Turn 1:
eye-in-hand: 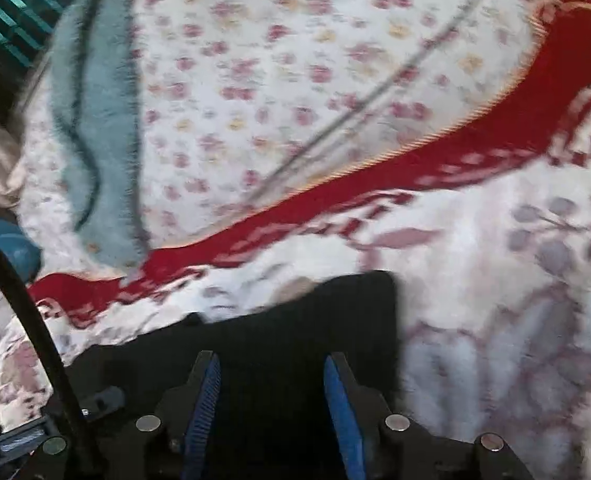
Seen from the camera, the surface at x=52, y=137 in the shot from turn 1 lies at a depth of 0.588 m.
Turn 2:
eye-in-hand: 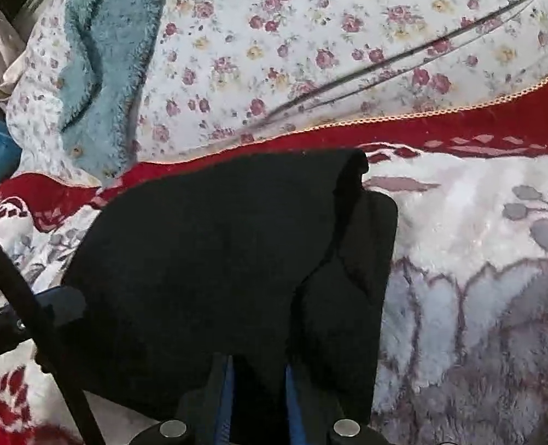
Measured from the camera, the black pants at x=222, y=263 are 0.138 m away.
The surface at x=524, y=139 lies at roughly 0.265 m from the camera.
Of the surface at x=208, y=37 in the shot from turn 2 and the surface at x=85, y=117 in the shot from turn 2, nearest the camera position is the surface at x=208, y=37 in the shot from turn 2.
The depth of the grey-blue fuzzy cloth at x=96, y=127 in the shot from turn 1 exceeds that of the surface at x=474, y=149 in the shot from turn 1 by 0.226 m.
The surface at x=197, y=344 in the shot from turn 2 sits 0.125 m from the camera.
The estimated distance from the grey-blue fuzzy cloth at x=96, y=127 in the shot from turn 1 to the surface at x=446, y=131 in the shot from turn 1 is 0.604 m.
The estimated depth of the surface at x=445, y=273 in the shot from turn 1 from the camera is 0.198 m.
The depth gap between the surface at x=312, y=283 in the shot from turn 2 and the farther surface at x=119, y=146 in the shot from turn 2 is 0.433 m.
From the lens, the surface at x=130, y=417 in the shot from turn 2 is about 0.165 m away.
